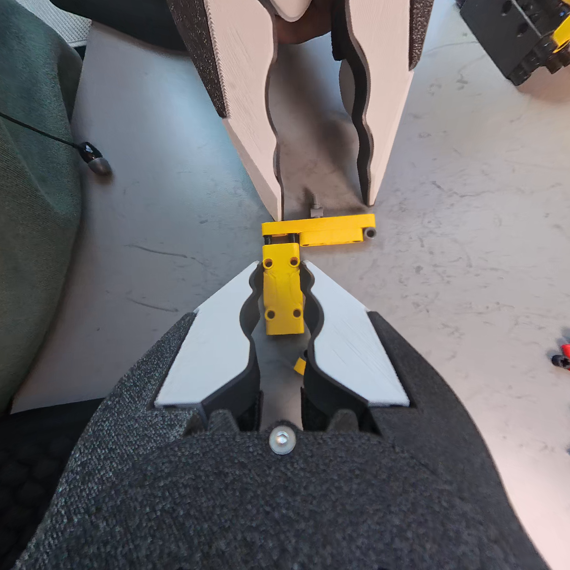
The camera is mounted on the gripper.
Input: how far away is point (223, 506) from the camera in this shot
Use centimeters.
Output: 4.2cm
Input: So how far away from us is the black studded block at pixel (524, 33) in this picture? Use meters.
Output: 0.137m
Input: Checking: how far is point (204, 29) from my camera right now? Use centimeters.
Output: 9.2cm
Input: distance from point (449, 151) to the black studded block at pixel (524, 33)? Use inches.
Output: 2.7in
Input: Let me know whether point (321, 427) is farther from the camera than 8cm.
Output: yes
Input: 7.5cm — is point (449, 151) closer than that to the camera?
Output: no
